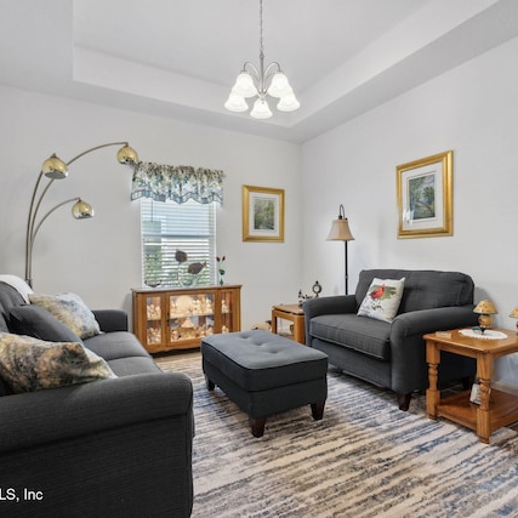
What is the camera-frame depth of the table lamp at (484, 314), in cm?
240.8
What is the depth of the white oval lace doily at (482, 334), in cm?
244.7
